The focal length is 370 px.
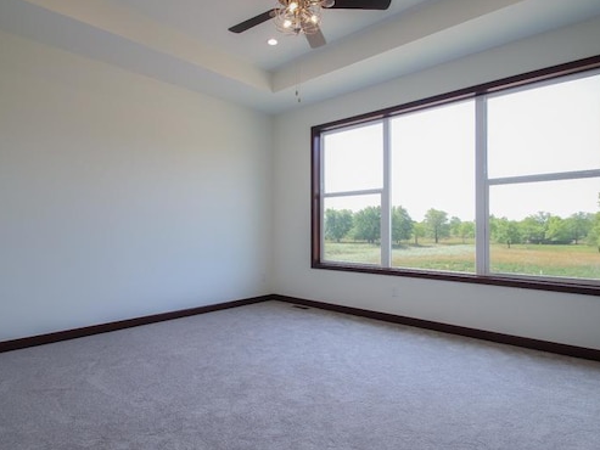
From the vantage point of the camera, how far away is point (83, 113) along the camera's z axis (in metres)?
3.66

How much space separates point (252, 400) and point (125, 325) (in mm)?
2274

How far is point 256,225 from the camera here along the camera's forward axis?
5444mm

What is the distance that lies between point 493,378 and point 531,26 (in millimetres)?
2931

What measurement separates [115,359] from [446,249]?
340 centimetres

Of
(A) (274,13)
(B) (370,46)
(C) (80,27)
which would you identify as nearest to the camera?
(A) (274,13)

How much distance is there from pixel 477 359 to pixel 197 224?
11.1 feet

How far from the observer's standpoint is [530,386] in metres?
2.63

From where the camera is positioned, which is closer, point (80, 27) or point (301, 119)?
point (80, 27)

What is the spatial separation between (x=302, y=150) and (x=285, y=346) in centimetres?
290

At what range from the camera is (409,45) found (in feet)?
11.5

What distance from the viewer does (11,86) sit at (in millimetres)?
3202

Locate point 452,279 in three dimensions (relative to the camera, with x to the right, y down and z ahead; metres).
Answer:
(1.57, 0.56, 3.91)

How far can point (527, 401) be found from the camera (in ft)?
7.86

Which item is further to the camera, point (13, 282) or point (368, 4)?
point (13, 282)

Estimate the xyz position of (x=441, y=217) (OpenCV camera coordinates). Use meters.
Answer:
(1.55, -0.09, 4.13)

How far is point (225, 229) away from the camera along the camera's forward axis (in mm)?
5030

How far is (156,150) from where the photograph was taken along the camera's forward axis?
4.27 m

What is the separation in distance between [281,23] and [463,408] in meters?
2.87

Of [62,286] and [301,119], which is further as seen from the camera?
[301,119]

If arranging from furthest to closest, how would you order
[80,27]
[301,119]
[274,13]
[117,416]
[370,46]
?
[301,119], [370,46], [80,27], [274,13], [117,416]

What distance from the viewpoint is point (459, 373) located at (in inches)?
111

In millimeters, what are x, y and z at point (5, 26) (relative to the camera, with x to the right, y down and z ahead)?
(-2559, -1729, 3052)
